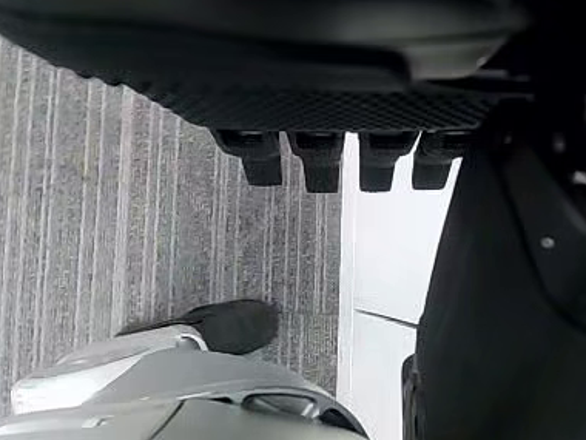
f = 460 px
the grey floor at x=67, y=156 camera distance (cm) = 59.6
pixel x=90, y=428 z-depth (cm) = 8.0
pixel x=8, y=130 distance from lens (cm) = 59.5
